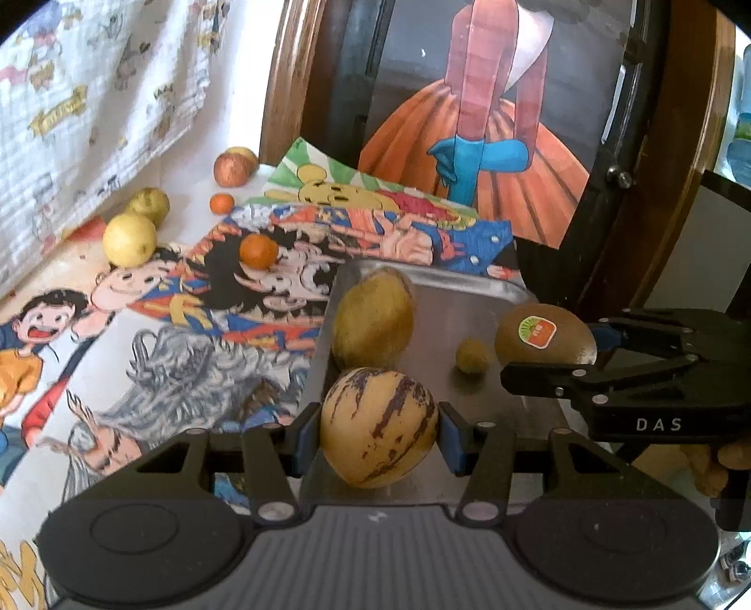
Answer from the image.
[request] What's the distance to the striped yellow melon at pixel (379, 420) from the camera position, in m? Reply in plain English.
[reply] Seen from the camera, the striped yellow melon at pixel (379, 420) lies at a depth of 0.121 metres.
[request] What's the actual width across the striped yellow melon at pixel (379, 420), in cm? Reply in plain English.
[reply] To fit around the striped yellow melon at pixel (379, 420), the fingers should spread 4.5 centimetres.
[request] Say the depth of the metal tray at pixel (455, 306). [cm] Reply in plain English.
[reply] The z-distance from the camera to the metal tray at pixel (455, 306) is 32.5 centimetres.
